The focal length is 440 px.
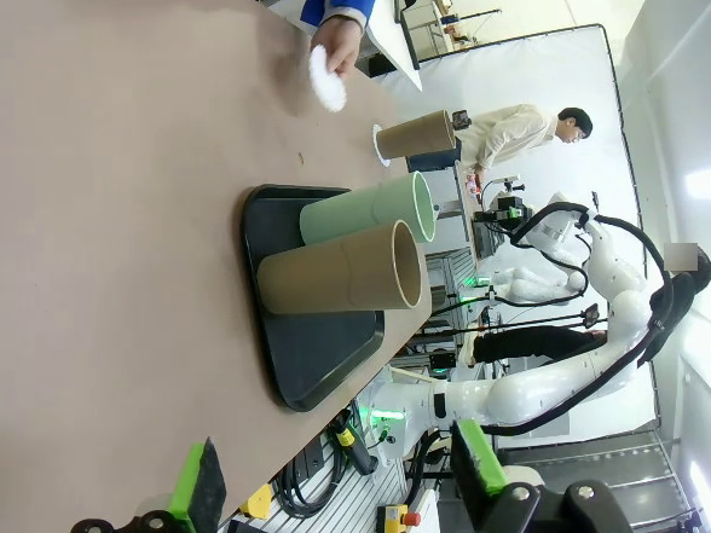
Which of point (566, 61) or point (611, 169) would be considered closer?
point (566, 61)

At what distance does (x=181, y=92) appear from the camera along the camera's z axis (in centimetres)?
38.1

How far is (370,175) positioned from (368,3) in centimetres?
34.9

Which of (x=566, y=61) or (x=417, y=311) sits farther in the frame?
(x=566, y=61)

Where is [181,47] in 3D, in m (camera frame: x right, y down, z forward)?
(-0.173, -0.224, 0.384)

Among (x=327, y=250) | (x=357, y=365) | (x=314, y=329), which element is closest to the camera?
(x=327, y=250)

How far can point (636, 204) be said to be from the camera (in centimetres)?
292.1

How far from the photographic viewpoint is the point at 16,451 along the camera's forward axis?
190mm

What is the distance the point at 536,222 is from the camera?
1025 millimetres

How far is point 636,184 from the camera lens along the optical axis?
121.66 inches

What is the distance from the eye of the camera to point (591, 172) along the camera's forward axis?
283.0cm

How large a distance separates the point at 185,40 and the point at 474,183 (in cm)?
210.8

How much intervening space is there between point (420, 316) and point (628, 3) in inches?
153.91

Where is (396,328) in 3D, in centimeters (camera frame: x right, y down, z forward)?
(8.0, 12.1, 85.6)

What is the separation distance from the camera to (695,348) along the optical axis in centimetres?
275.6

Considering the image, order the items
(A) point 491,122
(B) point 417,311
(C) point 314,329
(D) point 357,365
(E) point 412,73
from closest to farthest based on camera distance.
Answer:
(C) point 314,329 → (D) point 357,365 → (B) point 417,311 → (E) point 412,73 → (A) point 491,122

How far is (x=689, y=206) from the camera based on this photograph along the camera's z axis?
8.807 feet

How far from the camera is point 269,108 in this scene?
20.93 inches

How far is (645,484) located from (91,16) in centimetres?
416.9

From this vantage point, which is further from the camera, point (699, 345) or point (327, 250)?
point (699, 345)

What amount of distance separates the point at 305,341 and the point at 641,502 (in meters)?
3.68

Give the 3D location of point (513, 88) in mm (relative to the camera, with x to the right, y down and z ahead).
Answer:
(997, -1120, 2498)

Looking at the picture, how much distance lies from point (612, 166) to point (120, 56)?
3.30m
